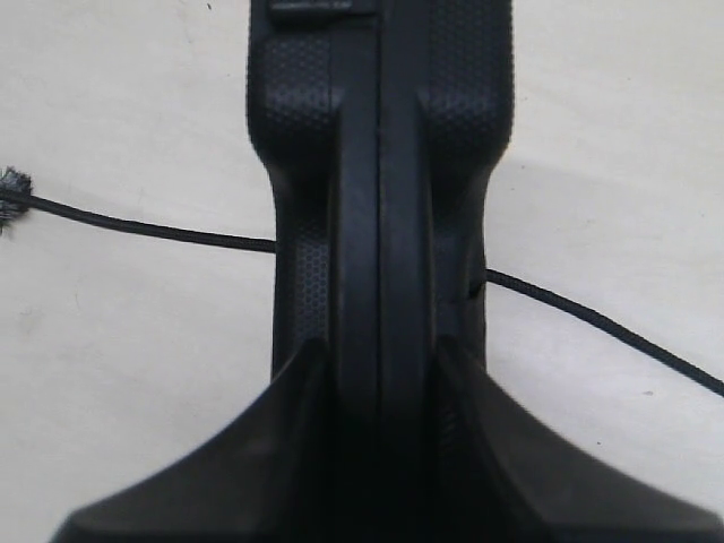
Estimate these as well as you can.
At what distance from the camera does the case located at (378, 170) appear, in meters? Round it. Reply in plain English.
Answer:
The case located at (378, 170) has a depth from the camera of 0.11 meters.
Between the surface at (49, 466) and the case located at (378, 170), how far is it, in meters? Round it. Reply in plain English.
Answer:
Measured point to point, the case located at (378, 170) and the surface at (49, 466) are 0.33 meters apart.
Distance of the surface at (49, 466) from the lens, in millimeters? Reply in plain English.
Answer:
The distance between the lens and the surface at (49, 466) is 332 millimeters.
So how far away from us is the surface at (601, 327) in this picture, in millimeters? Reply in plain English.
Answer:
Seen from the camera, the surface at (601, 327) lies at a depth of 299 millimeters.
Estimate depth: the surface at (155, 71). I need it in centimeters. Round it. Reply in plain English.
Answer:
In this image, the depth of the surface at (155, 71) is roughly 38 centimeters.
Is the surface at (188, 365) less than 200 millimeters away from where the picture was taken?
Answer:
No.
